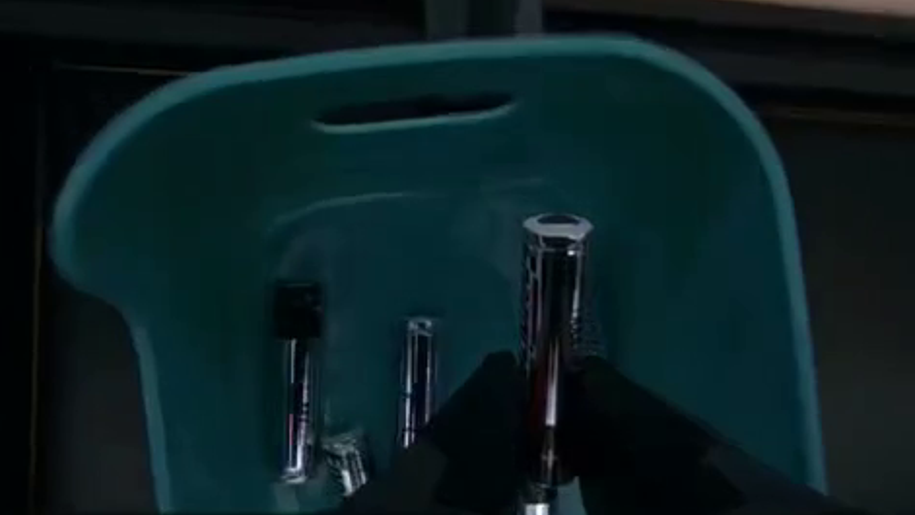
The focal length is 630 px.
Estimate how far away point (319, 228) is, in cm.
13.8
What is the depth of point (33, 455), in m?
0.14
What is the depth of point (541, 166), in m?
0.13
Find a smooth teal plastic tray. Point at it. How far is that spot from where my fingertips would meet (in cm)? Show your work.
Where the fingertips would meet: at (543, 382), depth ≈ 11.0 cm
Smooth teal plastic tray: at (228, 195), depth ≈ 11.6 cm
Ahead = object depth - fingertip depth = 11.6 - 11.0 = 0.6 cm
Right of the fingertips ≈ -5.8 cm
Down from the fingertips ≈ -3.3 cm
Total distance = √(ahead² + right² + down²) = √(0.6² + (-5.8)² + (-3.3)²) = 6.7 cm
